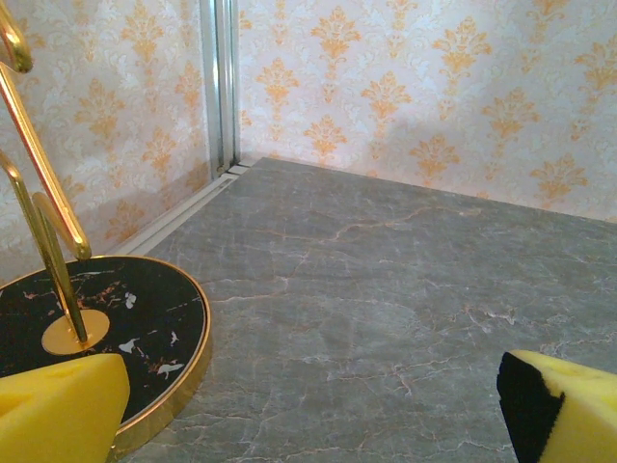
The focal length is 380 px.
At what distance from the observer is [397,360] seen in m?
0.245

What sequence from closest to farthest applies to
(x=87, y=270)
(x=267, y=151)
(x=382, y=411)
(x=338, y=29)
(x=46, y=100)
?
(x=382, y=411) < (x=87, y=270) < (x=46, y=100) < (x=338, y=29) < (x=267, y=151)

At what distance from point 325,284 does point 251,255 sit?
72 mm

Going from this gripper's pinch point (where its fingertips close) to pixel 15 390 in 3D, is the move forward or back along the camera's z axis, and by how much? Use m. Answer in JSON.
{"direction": "back", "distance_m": 0.019}

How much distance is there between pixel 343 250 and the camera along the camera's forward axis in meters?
0.349

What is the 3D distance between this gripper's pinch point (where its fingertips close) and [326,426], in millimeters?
132

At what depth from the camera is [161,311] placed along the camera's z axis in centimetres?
24.3

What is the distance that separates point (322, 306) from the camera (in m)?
0.284

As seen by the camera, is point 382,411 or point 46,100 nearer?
point 382,411

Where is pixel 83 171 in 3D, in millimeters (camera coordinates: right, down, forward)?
(-208, -58, 354)

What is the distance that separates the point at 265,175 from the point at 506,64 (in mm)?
297

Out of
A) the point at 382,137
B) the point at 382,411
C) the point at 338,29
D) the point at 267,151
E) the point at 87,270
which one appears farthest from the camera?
the point at 267,151

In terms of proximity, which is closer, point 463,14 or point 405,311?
point 405,311

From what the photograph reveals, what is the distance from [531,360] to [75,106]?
37.9cm

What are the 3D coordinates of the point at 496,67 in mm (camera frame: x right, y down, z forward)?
(210, -180, 408)

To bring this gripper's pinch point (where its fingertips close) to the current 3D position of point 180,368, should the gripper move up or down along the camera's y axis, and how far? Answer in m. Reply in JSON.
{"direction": "down", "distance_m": 0.040}

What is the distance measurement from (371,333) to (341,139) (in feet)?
1.014

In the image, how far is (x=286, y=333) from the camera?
0.850 ft

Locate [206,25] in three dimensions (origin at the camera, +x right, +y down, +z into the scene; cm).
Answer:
(-11.9, -25.3, 46.1)

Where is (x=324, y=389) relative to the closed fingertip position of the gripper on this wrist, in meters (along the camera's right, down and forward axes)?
(0.011, 0.058, 0.130)

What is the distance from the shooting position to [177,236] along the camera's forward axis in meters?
0.351

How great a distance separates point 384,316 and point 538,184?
30.2 cm

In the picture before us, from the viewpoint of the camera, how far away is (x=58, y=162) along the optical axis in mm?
328

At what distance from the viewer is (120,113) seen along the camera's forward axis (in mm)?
380

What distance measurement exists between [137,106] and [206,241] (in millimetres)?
174

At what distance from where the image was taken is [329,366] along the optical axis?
9.38 inches

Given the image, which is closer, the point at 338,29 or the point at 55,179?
the point at 55,179
